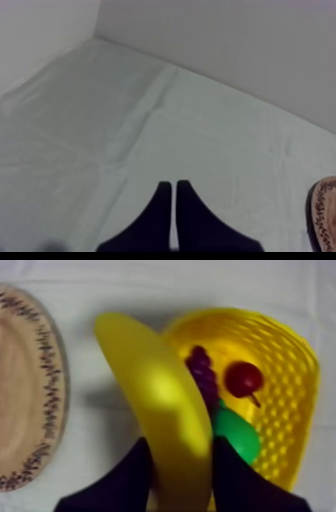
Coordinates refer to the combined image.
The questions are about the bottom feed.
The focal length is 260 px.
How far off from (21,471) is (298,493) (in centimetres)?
42.4

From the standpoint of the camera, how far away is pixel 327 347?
0.349 metres

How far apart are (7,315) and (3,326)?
0.64 inches

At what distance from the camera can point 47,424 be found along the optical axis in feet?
1.015

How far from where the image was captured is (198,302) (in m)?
0.328

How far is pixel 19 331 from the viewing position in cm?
30.3

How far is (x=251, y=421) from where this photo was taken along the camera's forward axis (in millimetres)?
338

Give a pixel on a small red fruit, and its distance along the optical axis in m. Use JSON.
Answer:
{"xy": [243, 379], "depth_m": 0.304}

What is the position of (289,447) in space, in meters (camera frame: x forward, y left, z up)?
(0.275, -0.142, -0.072)

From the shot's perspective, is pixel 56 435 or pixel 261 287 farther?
pixel 261 287

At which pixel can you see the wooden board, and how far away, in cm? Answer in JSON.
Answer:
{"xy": [5, 381], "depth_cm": 30.9}

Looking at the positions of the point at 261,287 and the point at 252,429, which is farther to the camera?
the point at 261,287

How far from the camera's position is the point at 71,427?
1.059ft

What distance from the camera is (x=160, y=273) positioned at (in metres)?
0.322

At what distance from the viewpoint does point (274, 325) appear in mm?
240

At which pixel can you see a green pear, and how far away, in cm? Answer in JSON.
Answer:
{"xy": [235, 433], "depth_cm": 29.0}

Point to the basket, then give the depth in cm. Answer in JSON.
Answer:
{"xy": [287, 360], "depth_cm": 28.8}

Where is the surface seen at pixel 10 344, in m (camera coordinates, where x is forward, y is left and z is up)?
(0.305, 0.216, 0.056)

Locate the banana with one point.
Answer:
(160, 407)

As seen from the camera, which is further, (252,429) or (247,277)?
(247,277)

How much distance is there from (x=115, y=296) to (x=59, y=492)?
0.279m

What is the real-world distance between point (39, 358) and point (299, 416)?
327mm
